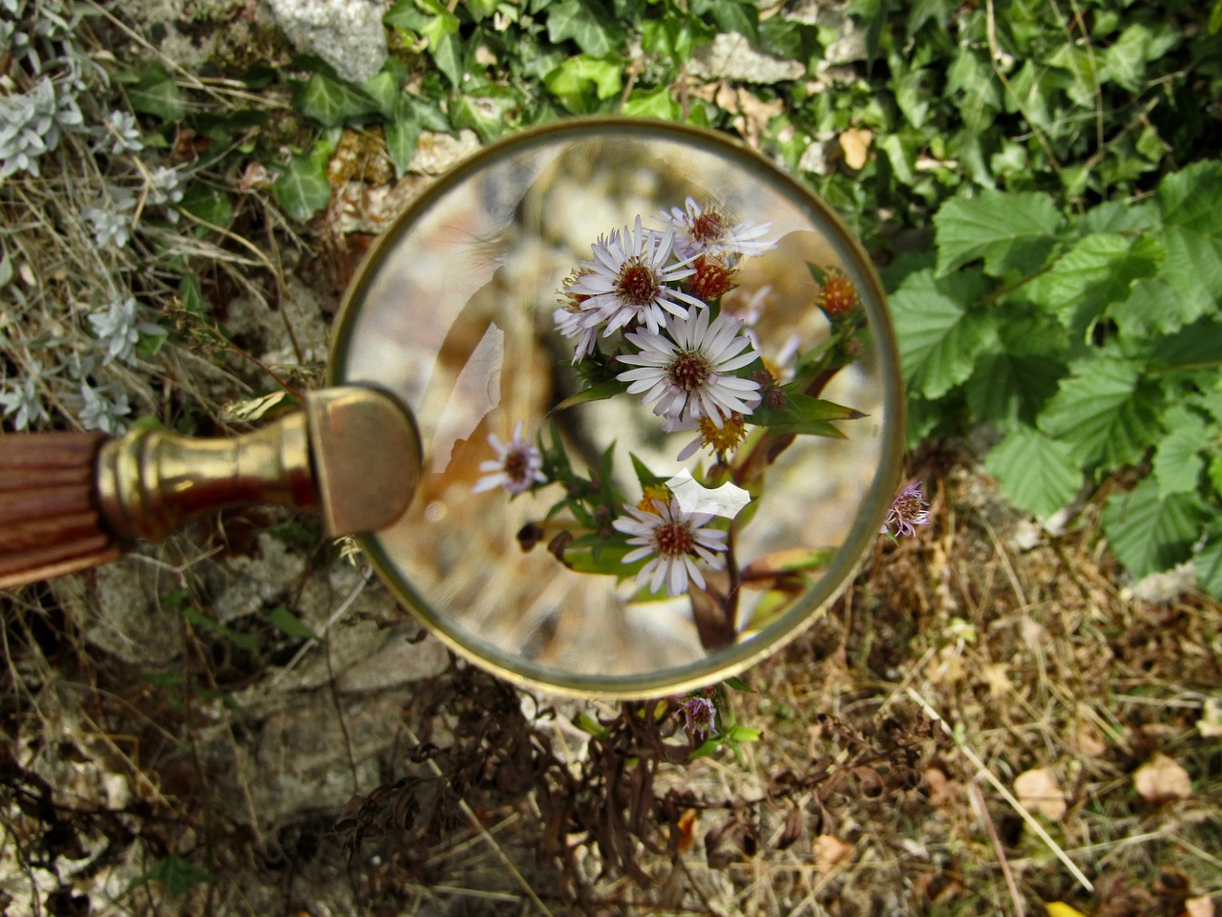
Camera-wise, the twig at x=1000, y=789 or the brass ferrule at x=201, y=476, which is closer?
the brass ferrule
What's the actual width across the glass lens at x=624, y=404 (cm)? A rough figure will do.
approx. 10cm
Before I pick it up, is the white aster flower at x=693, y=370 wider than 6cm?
no
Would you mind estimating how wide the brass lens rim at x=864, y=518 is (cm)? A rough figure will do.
approx. 10cm
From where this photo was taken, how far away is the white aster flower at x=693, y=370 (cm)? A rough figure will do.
approx. 20cm
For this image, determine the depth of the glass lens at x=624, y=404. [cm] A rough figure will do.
approx. 21cm
